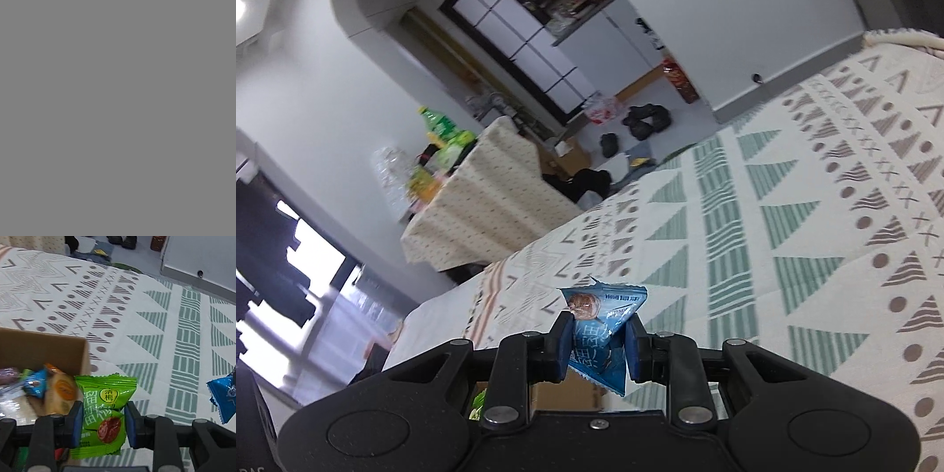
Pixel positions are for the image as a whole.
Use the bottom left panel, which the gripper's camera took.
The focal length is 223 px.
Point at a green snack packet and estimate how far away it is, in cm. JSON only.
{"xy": [104, 417], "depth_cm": 13.9}
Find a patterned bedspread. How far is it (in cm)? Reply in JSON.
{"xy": [137, 309], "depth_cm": 49.4}
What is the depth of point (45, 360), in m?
0.309
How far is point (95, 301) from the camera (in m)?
0.501
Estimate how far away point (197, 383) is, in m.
0.378
